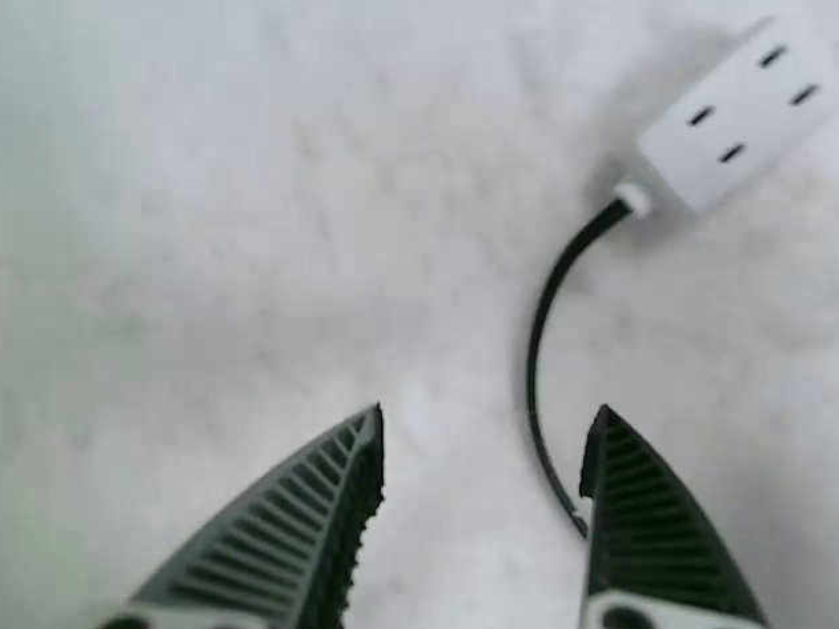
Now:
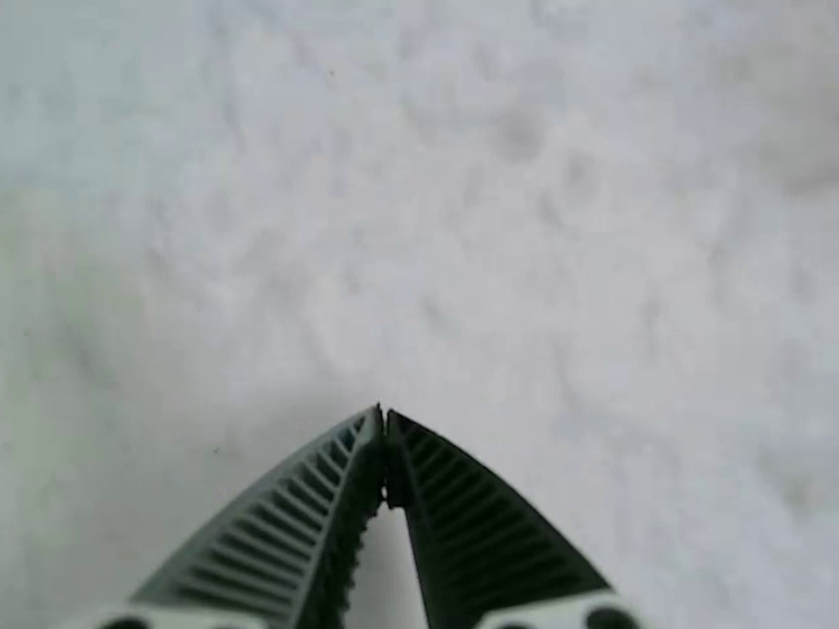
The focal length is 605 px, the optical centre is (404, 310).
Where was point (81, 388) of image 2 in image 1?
[204, 442]
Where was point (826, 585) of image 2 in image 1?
hidden
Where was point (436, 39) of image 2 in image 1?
[506, 184]
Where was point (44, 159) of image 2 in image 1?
[153, 252]
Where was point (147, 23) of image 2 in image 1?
[243, 134]
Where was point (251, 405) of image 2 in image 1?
hidden
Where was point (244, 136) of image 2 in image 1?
[336, 251]
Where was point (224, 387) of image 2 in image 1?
hidden
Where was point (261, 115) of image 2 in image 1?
[351, 234]
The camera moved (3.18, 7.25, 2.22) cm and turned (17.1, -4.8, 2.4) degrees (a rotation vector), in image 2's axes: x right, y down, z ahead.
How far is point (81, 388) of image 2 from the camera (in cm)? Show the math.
Same point in image 1: (204, 442)
Lens distortion: small
With the camera's turn undone = (204, 442) rotated by (-17.1, 4.8, -2.4) degrees = (249, 653)
Parallax in y = 653 - 388 = 265 px
Pixels from centre = 653 - 310 = 343 px
Depth = (focal length * move down - pixels from centre * move ahead) / parallax = (605 * 7.25 - 343 * 2.22) / 265 = (4386.25 - 761.46) / 265 = 3624.79 / 265 = 13.7 cm
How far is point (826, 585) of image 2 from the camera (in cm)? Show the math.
Same point in image 1: hidden, so can't triangulate
Depth by eye ~ 11.4 cm
